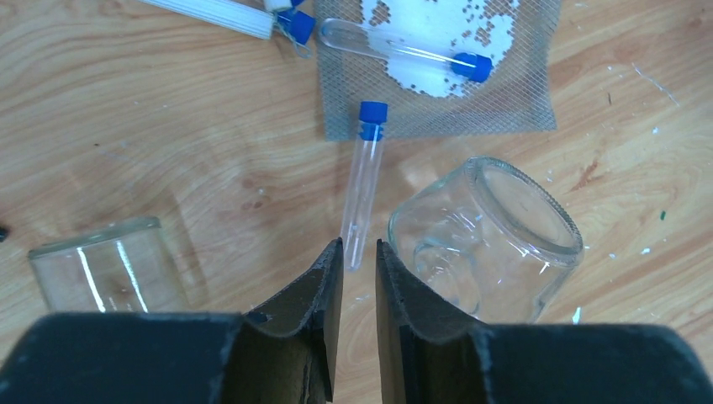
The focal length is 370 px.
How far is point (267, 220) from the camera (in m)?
0.181
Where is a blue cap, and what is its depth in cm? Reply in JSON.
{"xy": [372, 111], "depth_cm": 16.3}
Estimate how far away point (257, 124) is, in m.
0.173
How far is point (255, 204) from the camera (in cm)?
17.8
